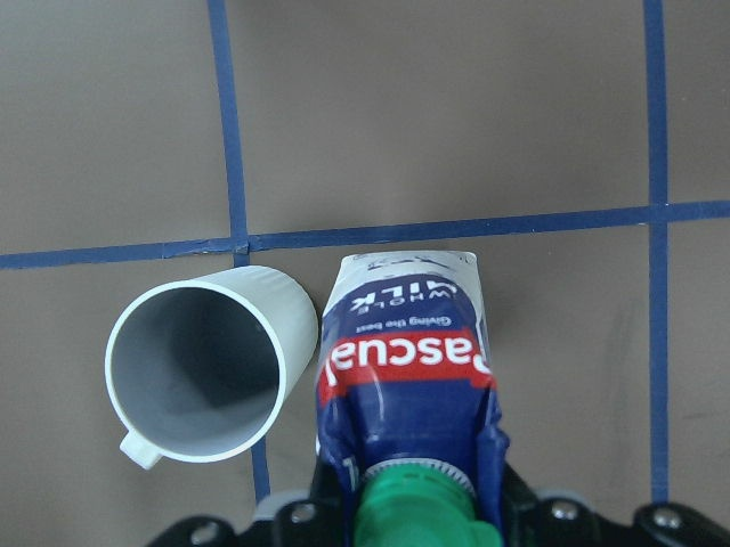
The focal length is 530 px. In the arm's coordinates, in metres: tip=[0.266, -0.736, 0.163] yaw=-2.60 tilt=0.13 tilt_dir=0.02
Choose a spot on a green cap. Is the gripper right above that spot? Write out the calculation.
Green cap: at (414, 512)
Going straight down, the gripper lands at: (406, 464)
Offset right in the image: about 0.004 m
Offset up in the image: about 0.006 m, after correcting for the viewing angle (in raw pixels, the point is below the landing spot)
Image right, in the arm's axes = (cos(yaw), sin(yaw)) = (cos(-2.60), sin(-2.60)) = (-0.857, -0.516)
Image up, in the arm's axes = (-sin(yaw), cos(yaw)) = (0.516, -0.857)
Move = offset right * image right + offset up * image up = 0.004 * (-0.857, -0.516) + 0.006 * (0.516, -0.857) = (0.000, -0.007) m
Target = tip + move = (0.266, -0.736) + (0.000, -0.007) = (0.266, -0.743) m
Length of the move = sqrt(0.000^2 + (-0.007)^2) = 0.007 m
Lined up (within 0.02 m)? 0.007 < 0.02, so yes
